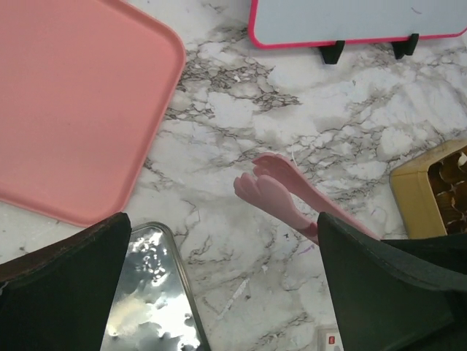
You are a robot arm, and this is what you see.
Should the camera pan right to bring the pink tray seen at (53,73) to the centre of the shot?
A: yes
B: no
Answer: B
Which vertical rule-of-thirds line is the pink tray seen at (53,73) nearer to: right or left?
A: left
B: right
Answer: A
